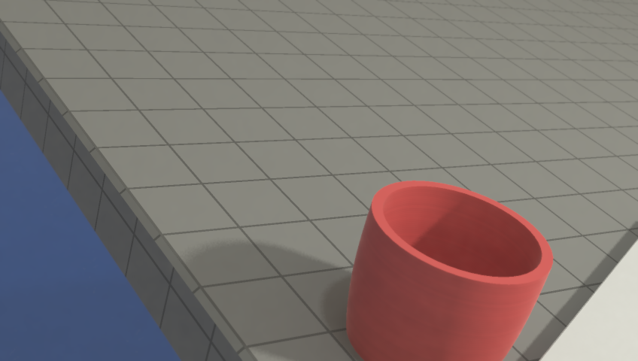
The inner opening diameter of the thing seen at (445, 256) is 5.1 centimetres.
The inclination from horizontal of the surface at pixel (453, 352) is 84 deg.
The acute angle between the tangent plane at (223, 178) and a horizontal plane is 0 deg.
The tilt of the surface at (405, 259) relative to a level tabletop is 90 deg.
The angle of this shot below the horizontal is 26 deg.
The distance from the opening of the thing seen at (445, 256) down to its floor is 3.9 centimetres.
